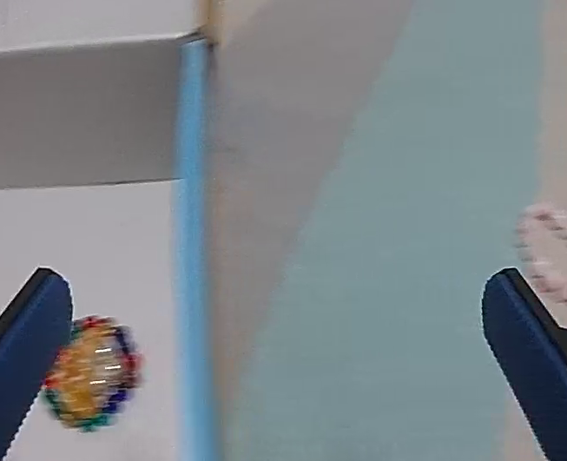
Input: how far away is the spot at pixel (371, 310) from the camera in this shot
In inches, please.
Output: about 12.4 inches
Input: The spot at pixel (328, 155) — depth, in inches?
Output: about 15.4 inches
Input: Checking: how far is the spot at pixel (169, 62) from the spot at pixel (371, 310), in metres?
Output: about 0.186 metres
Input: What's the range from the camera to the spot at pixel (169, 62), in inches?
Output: about 11.4 inches
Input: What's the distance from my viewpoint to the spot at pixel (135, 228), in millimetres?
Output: about 348 millimetres
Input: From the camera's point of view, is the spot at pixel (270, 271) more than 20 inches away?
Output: no
